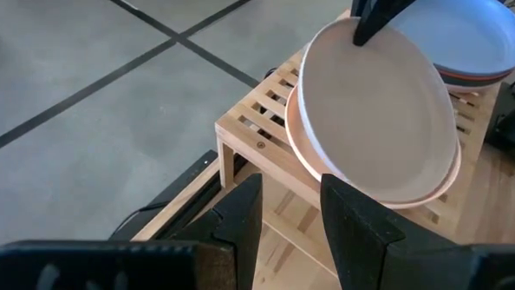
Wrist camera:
Input: Name the horizontal side of the blue plate @ (x=467, y=31), as seen in the picture, where the gripper is.
Output: Left
Input: With the blue plate @ (x=467, y=31) as the goal, is the required motion of the pale plate @ (x=376, y=108) to the left or to the right in the image?
Output: Right
Input: Say the robot moves its gripper 8 centimeters forward in the direction it's pointing. Would the fingertips end up short of where they'd be level with the pale plate @ (x=376, y=108)?
Output: Yes
